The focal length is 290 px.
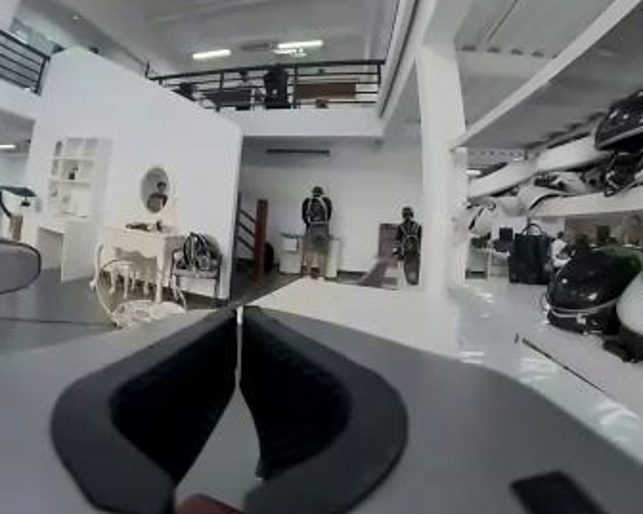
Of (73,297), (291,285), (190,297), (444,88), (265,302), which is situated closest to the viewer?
(265,302)

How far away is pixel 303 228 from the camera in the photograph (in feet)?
17.460

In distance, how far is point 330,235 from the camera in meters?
5.010

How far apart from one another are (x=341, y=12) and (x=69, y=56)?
582.1 centimetres

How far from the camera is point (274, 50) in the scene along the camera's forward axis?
5.957 metres

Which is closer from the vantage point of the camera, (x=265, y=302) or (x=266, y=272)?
(x=265, y=302)

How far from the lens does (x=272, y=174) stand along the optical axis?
518.5 centimetres

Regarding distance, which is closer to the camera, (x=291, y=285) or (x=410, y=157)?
(x=291, y=285)

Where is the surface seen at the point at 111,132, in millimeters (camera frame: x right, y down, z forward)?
(-2683, -1495, 2826)

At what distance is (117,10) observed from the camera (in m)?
3.580

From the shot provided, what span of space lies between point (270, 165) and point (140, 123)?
269.2cm

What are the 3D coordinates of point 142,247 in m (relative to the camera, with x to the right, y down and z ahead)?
(-1.805, -0.012, 2.634)

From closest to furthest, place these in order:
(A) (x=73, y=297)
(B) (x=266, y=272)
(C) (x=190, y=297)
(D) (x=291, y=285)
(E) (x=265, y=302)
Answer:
(E) (x=265, y=302), (D) (x=291, y=285), (A) (x=73, y=297), (C) (x=190, y=297), (B) (x=266, y=272)

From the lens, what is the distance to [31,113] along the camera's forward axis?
2658mm

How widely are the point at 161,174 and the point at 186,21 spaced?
5.188 meters

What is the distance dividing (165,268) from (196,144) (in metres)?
1.416

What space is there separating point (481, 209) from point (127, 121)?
3.778 meters

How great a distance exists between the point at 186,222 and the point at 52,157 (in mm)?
2580

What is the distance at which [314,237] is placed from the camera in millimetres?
4985

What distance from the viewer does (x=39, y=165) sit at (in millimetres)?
2940

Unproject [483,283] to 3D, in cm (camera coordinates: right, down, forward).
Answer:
(96.9, 19.5, 177.9)

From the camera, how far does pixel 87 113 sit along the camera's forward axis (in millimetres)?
2791

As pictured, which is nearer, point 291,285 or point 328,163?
point 291,285
